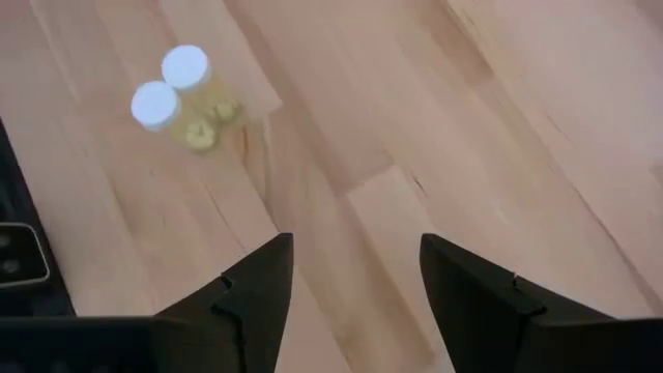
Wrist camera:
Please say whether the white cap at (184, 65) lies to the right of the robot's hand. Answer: Nope
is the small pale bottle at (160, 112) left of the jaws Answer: Yep
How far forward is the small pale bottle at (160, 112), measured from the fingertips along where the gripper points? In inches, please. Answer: 3.5
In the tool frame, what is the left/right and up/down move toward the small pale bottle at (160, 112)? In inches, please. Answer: left: 4.1 and up: 1.2
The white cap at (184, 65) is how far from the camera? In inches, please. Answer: 7.4
